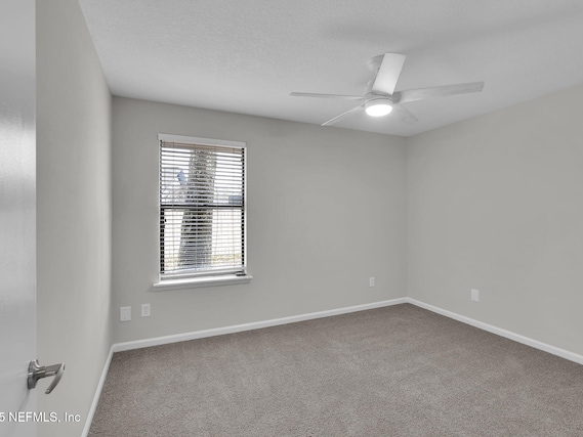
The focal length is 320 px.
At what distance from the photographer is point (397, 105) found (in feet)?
7.67

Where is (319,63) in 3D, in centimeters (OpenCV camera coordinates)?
(21, -115, 234)

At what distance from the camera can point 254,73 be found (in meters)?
2.49

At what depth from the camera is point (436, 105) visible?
323 cm

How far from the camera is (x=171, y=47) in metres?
2.12

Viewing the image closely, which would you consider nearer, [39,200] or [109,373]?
[39,200]

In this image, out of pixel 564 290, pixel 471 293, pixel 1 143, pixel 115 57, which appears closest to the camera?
pixel 1 143

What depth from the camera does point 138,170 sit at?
3.06m

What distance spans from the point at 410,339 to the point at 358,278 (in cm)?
110

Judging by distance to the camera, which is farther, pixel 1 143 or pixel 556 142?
pixel 556 142

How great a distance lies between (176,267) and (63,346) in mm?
1853

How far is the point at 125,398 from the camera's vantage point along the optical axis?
7.35 ft

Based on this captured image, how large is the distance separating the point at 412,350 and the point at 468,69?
2480 mm

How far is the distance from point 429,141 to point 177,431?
4111 millimetres

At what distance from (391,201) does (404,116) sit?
2.07 metres

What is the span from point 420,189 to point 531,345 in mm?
2151

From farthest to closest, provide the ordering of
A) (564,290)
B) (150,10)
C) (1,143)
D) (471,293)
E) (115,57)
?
(471,293) > (564,290) > (115,57) > (150,10) > (1,143)

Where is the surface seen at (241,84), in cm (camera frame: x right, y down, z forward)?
(-43, -115, 270)

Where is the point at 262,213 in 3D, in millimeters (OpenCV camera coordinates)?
(-324, -58, 3590)

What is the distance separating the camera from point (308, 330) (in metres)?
3.52

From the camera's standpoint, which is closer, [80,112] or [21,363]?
[21,363]

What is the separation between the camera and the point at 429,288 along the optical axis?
13.8 ft

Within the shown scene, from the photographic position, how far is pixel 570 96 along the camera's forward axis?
2764mm
